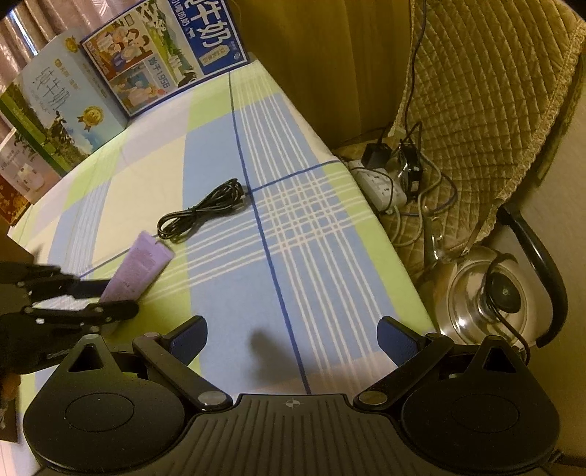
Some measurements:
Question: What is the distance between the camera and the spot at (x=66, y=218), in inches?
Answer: 13.8 in.

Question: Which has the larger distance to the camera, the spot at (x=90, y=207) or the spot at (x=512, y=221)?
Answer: The spot at (x=90, y=207).

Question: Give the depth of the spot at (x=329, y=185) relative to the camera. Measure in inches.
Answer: 9.6 in.

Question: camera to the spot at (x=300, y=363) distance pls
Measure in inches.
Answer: 6.9 in.

